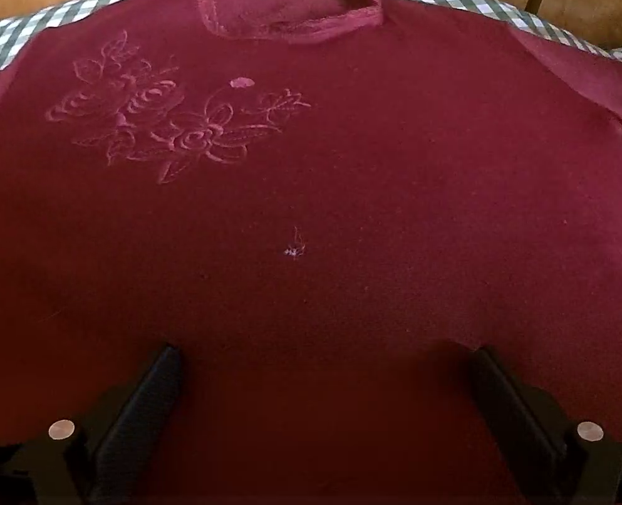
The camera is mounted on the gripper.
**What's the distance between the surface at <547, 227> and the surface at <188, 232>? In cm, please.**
13.2 centimeters

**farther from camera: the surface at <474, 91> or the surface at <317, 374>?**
the surface at <474, 91>

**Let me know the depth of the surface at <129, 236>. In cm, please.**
10.8 centimeters

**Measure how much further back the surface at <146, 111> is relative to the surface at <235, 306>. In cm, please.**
3.5 centimeters

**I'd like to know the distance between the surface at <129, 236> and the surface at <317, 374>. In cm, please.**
6.8 centimeters

